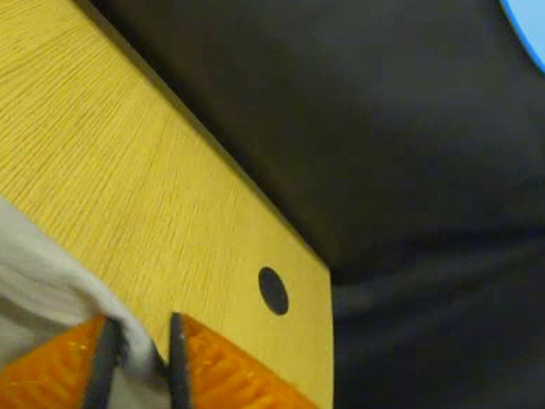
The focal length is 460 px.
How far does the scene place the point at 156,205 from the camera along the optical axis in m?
0.334

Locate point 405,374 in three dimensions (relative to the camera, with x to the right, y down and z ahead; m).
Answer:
(0.246, 0.334, 0.708)

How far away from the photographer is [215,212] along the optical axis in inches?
16.12

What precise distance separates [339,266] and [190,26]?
0.427m

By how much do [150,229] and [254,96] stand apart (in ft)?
0.588

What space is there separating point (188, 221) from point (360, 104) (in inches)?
7.76

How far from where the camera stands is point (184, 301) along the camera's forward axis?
12.40 inches

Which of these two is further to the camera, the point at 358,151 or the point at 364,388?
the point at 364,388

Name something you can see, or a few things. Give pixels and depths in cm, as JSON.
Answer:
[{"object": "table", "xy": [6, 66], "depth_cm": 23.5}, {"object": "wall", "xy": [301, 38], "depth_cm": 35.4}]

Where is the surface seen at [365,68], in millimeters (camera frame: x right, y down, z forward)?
(87, -130, 375)

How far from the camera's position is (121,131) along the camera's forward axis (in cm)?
33.0

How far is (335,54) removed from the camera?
14.36 inches

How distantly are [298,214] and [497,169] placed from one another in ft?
0.822

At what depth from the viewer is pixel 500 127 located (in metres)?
0.429

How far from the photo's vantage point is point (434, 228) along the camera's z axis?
1.851ft

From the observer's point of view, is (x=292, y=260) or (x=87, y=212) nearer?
(x=87, y=212)

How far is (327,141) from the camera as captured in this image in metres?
0.447

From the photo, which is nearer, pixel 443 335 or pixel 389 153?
pixel 389 153
